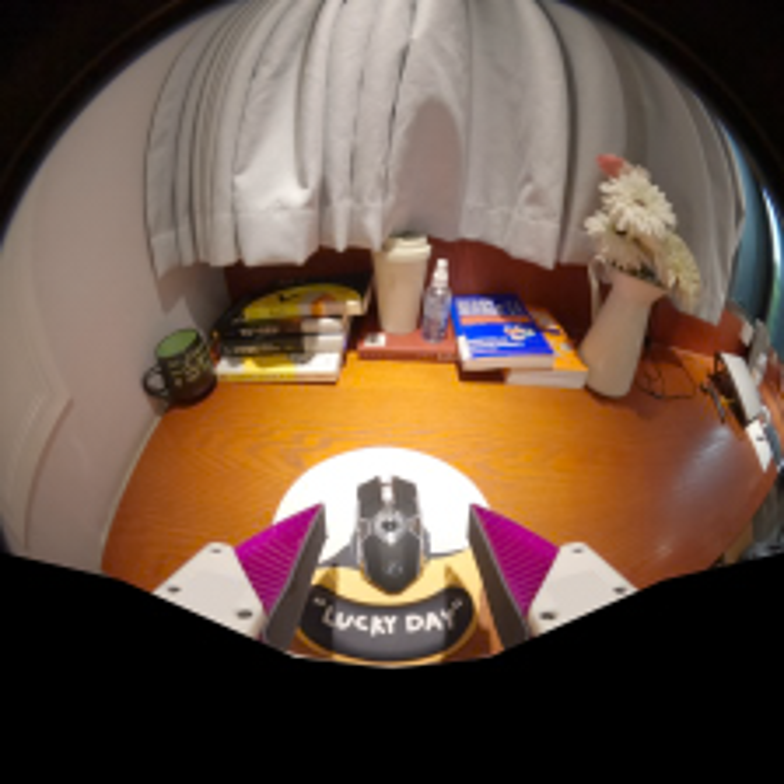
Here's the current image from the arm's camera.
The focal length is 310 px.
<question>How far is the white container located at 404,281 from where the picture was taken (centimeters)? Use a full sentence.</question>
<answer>The distance between the lens and the white container located at 404,281 is 45 cm.</answer>
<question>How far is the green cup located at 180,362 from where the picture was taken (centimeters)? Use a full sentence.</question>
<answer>The distance between the lens and the green cup located at 180,362 is 37 cm.</answer>
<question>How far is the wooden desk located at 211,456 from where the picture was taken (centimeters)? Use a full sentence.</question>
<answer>The distance between the lens and the wooden desk located at 211,456 is 35 cm.</answer>
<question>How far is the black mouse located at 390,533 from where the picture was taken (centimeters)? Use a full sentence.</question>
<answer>The distance between the lens and the black mouse located at 390,533 is 25 cm.</answer>
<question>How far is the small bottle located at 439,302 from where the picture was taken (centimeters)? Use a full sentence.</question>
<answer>The distance between the lens and the small bottle located at 439,302 is 45 cm.</answer>
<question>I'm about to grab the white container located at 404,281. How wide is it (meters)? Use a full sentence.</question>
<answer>Measured across, the white container located at 404,281 comes to 0.07 m.</answer>
